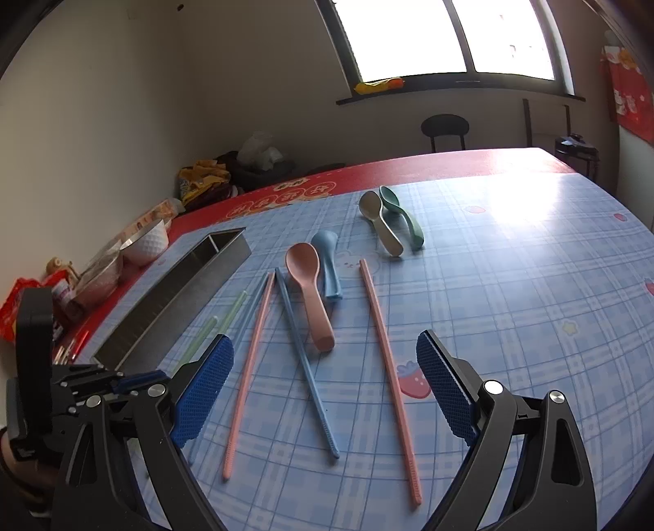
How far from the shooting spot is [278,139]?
49.55 inches

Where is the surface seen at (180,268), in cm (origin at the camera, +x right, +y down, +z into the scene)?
(-21.7, -0.4, 34.2)

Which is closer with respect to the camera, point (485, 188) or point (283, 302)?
point (283, 302)

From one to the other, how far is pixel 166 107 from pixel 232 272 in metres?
1.242

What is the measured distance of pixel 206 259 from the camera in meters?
0.388

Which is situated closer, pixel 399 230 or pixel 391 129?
pixel 399 230

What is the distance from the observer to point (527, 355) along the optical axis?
0.124 metres

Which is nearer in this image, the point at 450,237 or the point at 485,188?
the point at 450,237

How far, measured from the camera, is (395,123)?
1089 millimetres

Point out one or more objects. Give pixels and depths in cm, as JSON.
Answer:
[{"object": "blue spoon", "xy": [327, 261], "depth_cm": 27.5}, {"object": "stool", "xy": [445, 122], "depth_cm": 94.9}, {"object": "green spoon", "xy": [413, 228], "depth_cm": 25.9}]

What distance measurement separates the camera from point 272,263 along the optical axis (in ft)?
1.074

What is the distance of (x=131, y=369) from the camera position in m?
0.193

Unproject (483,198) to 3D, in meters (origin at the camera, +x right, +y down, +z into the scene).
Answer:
(0.235, -0.107, 0.305)

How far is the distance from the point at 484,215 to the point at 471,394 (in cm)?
28.3

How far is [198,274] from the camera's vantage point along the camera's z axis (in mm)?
281

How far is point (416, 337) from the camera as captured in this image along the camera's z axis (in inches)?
6.89

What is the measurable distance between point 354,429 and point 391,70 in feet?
4.986

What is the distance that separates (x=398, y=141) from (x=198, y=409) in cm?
135.8
